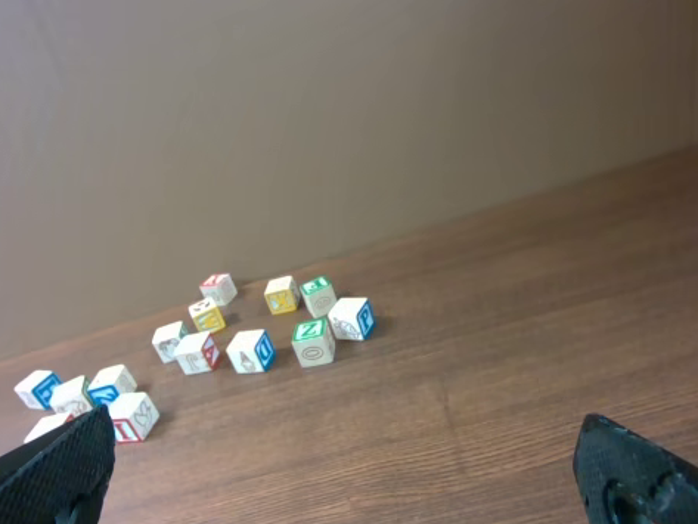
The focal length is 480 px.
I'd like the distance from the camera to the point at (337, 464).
32.7cm
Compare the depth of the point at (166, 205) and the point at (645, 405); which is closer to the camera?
The point at (645, 405)
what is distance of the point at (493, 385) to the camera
35.1cm
